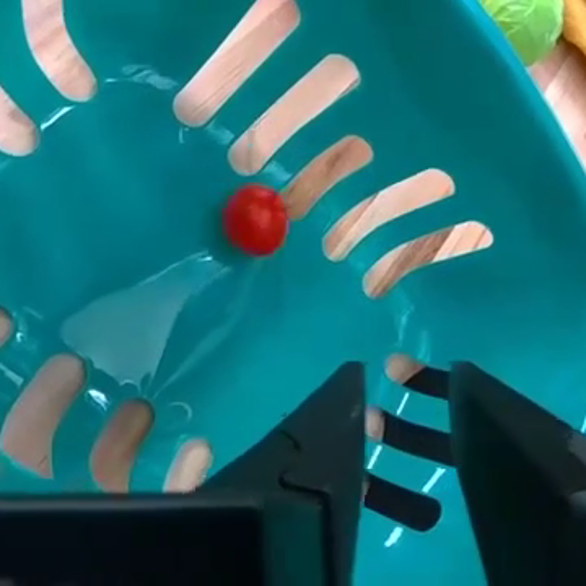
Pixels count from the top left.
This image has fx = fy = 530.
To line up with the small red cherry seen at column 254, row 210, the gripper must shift left.
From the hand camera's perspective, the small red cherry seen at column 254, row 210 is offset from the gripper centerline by 0.018 m up.
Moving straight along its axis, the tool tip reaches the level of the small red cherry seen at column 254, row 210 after 0.104 m.
